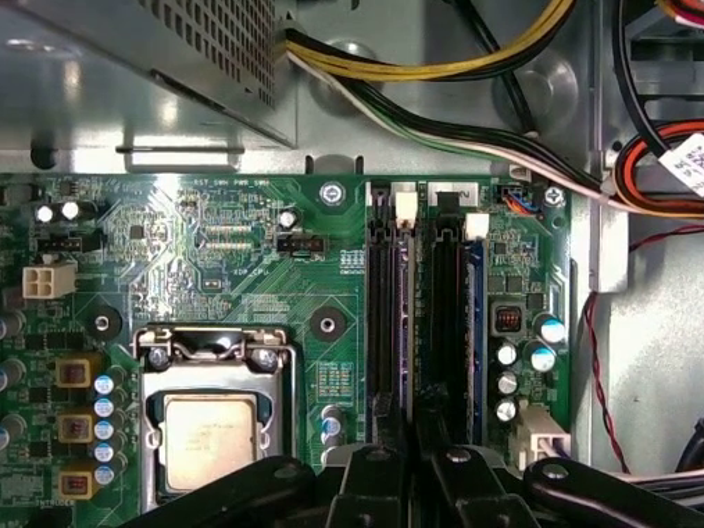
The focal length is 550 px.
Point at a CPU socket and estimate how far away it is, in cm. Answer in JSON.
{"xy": [218, 385], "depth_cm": 17.7}
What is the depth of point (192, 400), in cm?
17.7
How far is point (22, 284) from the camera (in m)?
0.182
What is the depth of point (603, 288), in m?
0.186
